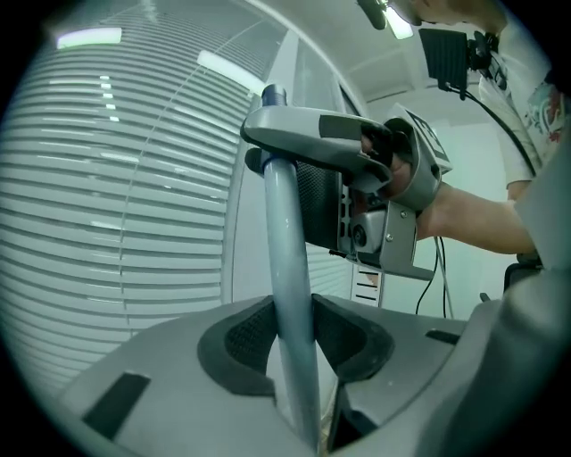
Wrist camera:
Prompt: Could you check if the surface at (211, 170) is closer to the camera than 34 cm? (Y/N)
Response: Y

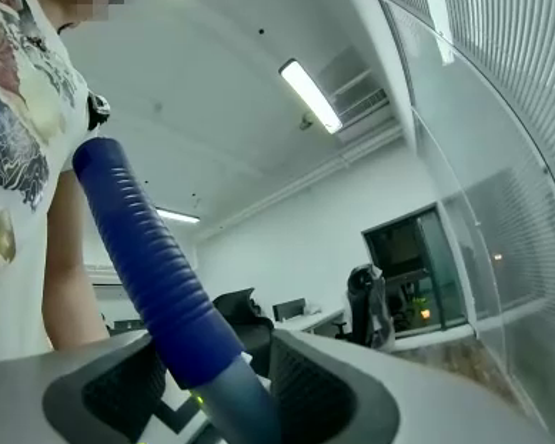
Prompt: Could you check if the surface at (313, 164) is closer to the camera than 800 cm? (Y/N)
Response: Y

